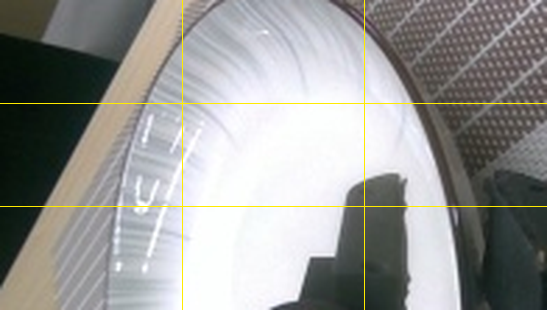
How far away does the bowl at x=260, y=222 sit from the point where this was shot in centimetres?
Approx. 21.7 centimeters.
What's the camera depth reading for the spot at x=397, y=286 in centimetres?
Approx. 7.4 centimeters.
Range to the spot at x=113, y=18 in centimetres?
Approx. 210.9 centimeters.
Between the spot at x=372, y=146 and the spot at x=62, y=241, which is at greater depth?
The spot at x=62, y=241.
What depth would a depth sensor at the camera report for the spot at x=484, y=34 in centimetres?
Approx. 14.3 centimeters.
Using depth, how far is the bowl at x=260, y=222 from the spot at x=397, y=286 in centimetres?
Approx. 14.5 centimeters.
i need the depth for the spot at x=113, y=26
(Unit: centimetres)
Approx. 212.1 centimeters.
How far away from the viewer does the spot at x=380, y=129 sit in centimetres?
Approx. 16.6 centimeters.
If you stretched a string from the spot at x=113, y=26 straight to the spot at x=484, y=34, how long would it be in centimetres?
Approx. 209.0 centimeters.
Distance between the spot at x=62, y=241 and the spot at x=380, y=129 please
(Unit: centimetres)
Approx. 31.5 centimeters.
